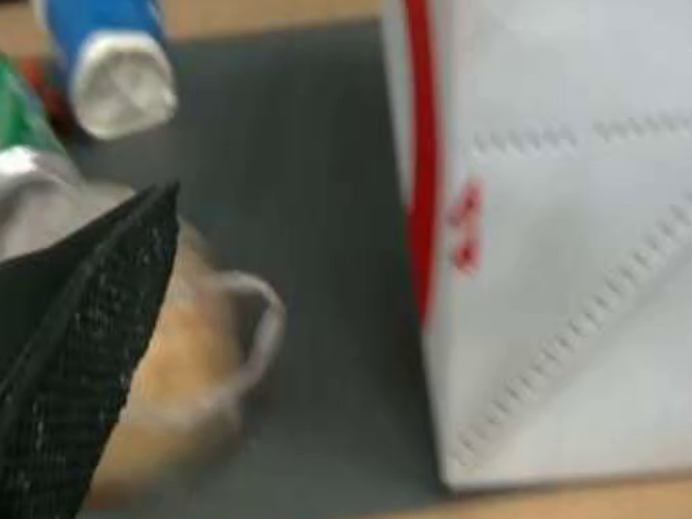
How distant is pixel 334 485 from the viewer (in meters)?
0.25

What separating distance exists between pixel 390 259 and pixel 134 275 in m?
0.23

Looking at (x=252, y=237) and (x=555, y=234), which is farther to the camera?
(x=252, y=237)

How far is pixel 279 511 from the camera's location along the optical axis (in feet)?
0.80

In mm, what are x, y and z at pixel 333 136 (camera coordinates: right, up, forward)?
(-8, 61, 426)

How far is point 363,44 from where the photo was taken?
527 millimetres

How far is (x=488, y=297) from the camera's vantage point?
200mm

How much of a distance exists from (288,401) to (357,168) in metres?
0.15

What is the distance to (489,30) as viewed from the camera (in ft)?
0.54

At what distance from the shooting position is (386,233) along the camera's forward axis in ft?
1.14

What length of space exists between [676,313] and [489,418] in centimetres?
6.5

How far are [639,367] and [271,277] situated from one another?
0.590 feet

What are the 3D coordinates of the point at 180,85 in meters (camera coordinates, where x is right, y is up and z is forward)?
(-0.126, 0.100, 0.502)

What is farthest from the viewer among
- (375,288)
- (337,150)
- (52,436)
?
(337,150)

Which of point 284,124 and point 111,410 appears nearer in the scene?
point 111,410

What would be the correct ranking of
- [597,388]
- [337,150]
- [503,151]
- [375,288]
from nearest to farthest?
1. [503,151]
2. [597,388]
3. [375,288]
4. [337,150]

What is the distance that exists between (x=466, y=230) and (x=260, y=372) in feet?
0.41

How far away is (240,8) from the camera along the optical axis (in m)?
0.62

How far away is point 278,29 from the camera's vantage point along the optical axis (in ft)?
1.87

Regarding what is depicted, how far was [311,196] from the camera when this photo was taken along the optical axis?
380 mm

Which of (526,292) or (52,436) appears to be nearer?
(52,436)

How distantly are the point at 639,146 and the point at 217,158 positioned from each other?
0.959 ft

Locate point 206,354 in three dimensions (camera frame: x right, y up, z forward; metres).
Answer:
(-0.053, -0.026, 0.259)
